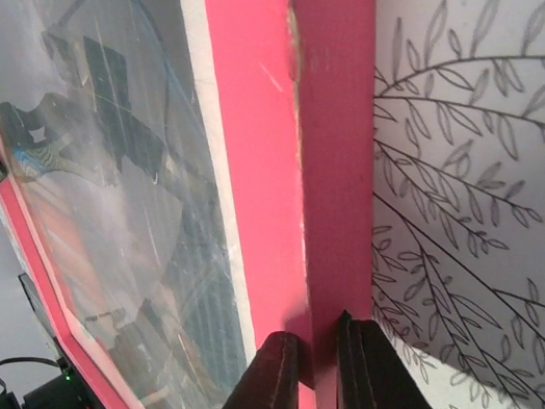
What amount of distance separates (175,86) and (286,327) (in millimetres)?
73

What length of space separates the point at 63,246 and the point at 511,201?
0.307m

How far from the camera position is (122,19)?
0.135m

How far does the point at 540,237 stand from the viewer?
2.51 inches

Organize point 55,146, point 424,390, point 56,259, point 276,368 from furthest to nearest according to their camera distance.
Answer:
point 56,259
point 55,146
point 424,390
point 276,368

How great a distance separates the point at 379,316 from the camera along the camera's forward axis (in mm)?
100

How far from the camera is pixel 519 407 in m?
0.079

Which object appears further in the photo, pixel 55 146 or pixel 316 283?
pixel 55 146

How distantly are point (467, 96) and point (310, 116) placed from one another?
2.5cm

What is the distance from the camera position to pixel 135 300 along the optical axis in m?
0.235

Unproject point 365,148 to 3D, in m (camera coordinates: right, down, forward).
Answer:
(0.017, -0.010, 0.082)

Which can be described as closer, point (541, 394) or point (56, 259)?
point (541, 394)

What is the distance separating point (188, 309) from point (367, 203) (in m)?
0.115

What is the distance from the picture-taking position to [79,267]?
30.4cm

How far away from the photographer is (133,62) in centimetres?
14.1

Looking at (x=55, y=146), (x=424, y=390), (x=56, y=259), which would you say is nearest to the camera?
(x=424, y=390)

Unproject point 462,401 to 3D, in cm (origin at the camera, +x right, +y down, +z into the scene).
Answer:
(3.9, 4.0, 8.9)

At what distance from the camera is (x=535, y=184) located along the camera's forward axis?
61 mm

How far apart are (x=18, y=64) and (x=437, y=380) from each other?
0.242m

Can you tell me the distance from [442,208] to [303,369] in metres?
0.044

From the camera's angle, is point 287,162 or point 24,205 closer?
point 287,162

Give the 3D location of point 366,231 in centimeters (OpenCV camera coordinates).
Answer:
(1.9, 0.5, 9.0)

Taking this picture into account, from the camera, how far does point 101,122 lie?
181mm
